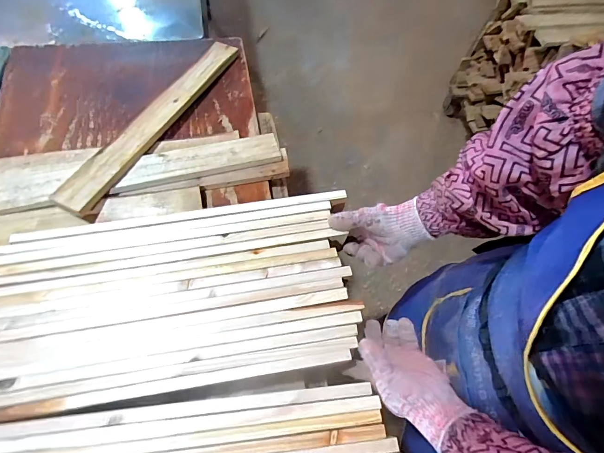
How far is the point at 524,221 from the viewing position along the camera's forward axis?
406mm

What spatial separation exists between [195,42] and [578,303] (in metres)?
0.871

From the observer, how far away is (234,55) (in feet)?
2.557

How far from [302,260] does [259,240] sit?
2.78 inches

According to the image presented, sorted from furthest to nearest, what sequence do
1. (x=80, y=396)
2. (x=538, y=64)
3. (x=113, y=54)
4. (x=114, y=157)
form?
(x=538, y=64)
(x=113, y=54)
(x=114, y=157)
(x=80, y=396)

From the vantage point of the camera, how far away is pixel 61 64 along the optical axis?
0.731 meters

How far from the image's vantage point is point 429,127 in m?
1.645

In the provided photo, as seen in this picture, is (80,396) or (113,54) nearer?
(80,396)

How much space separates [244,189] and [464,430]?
0.465m

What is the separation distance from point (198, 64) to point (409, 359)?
27.29 inches

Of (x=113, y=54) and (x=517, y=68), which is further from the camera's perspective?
(x=517, y=68)

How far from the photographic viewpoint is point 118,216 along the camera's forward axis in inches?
21.92

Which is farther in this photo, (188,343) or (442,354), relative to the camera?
(442,354)

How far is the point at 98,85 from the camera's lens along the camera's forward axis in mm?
706

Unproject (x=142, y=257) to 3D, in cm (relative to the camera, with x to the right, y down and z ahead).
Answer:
(-22.9, 4.4, 49.3)

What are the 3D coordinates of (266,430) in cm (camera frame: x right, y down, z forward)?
(-4.3, 24.3, 41.7)

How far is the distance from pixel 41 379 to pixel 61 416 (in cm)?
5.2

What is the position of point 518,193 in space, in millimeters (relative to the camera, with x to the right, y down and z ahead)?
(236, -36, 392)

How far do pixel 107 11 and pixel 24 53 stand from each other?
0.221m

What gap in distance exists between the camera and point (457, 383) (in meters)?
0.447

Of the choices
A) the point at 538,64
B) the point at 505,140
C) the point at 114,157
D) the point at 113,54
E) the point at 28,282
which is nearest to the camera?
the point at 505,140

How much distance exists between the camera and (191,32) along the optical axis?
84.2 centimetres

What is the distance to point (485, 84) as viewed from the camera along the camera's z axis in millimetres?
1387
